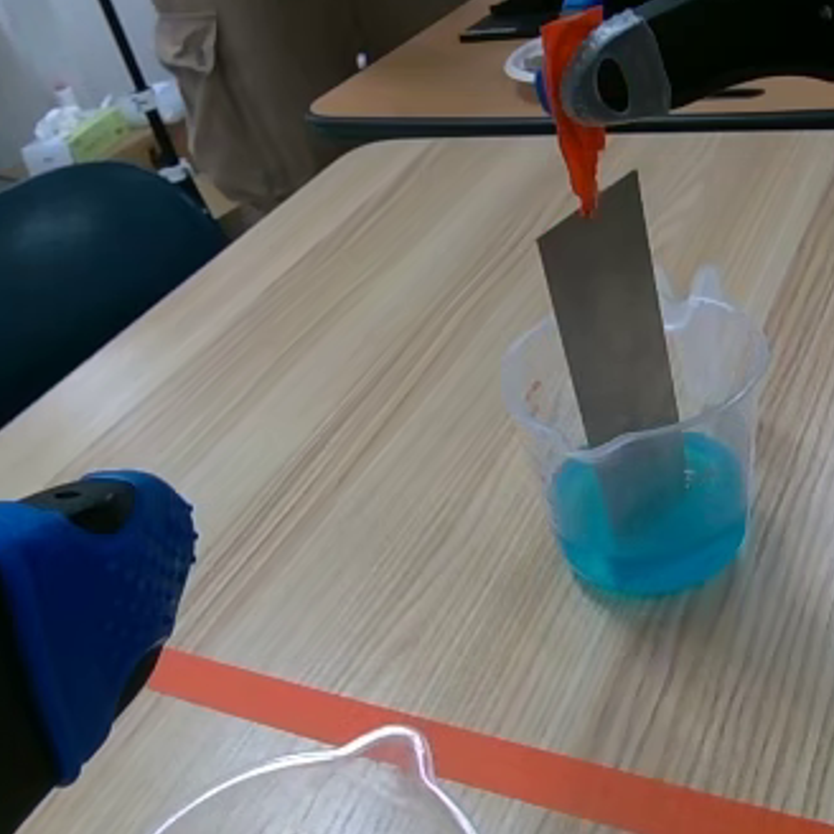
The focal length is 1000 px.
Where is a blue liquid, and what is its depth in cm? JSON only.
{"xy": [685, 540], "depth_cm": 35.6}
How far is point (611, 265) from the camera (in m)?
0.300
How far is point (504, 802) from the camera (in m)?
0.320
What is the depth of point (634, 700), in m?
0.342
